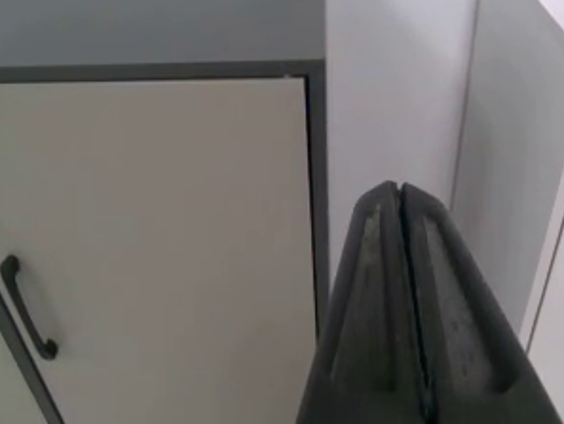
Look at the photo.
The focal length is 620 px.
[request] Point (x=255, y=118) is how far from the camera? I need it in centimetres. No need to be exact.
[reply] 37 cm, roughly.
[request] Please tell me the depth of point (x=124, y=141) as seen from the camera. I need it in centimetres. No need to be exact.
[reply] Estimated at 39 cm.
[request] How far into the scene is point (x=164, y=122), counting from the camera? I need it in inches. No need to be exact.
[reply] I'd say 15 in.
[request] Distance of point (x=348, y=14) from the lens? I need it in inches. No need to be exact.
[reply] Around 24 in.
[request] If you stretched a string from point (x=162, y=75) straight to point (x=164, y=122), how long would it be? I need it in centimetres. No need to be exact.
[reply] Best guess: 3 cm.
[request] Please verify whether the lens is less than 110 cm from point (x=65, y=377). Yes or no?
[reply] yes
